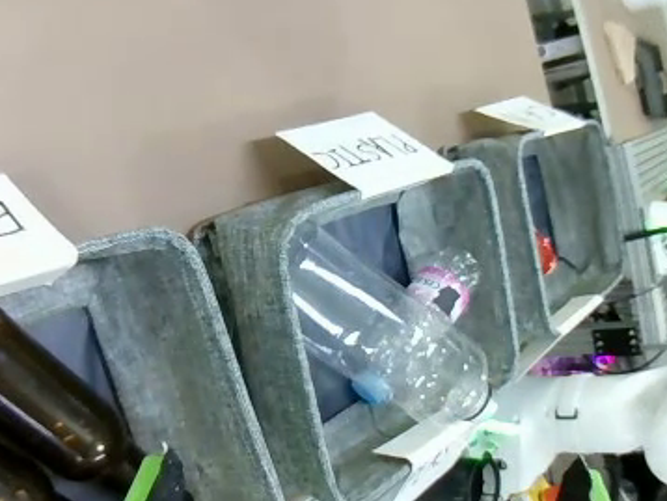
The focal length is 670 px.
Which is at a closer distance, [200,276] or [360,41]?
[200,276]

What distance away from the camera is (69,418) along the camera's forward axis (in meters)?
0.367

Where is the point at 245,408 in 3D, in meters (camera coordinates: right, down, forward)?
(-0.055, 0.097, 0.402)

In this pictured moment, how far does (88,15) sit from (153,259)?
21.4 cm

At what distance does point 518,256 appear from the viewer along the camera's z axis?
29.62 inches

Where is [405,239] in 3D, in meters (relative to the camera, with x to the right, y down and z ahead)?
(0.077, -0.013, 0.717)

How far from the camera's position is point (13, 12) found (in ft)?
1.412

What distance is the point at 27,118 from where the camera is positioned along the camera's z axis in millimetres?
425

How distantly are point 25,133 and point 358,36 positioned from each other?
0.425m

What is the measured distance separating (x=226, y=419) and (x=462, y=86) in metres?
0.637

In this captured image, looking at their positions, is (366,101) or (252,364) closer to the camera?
(252,364)

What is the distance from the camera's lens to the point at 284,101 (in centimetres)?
62.1

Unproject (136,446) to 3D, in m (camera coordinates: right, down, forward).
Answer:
(-0.133, 0.129, 0.425)

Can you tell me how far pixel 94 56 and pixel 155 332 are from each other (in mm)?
216

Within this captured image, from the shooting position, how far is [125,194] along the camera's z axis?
47.4cm

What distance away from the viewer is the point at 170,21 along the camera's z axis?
0.538 m

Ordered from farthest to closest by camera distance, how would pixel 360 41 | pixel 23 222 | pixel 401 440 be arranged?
pixel 360 41
pixel 401 440
pixel 23 222

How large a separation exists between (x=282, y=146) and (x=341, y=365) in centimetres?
20.5

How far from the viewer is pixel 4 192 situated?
1.228 feet

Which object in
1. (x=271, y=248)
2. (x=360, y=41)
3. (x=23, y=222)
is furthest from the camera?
(x=360, y=41)

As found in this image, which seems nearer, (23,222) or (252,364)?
(23,222)

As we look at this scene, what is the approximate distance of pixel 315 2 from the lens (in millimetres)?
689

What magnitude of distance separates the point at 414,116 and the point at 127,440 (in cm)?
52.6
